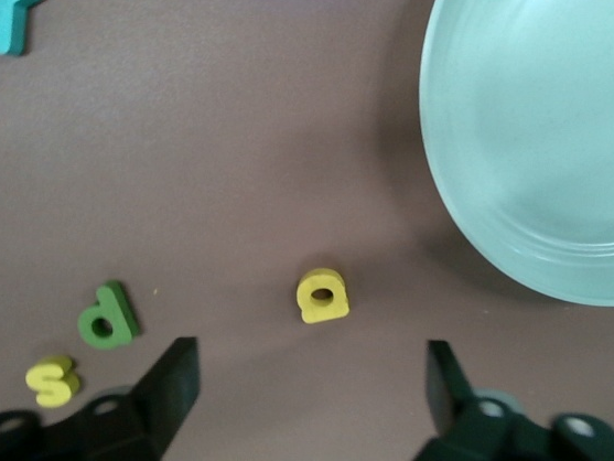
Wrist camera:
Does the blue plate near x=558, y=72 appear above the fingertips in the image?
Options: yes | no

yes

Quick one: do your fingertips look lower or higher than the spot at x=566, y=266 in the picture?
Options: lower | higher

lower

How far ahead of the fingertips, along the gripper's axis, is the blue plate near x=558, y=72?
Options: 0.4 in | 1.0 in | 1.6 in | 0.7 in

1.6 in

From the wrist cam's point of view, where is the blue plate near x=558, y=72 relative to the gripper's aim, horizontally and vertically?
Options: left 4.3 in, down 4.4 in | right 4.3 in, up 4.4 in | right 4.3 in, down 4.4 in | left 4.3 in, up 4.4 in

right 4.3 in, up 4.4 in

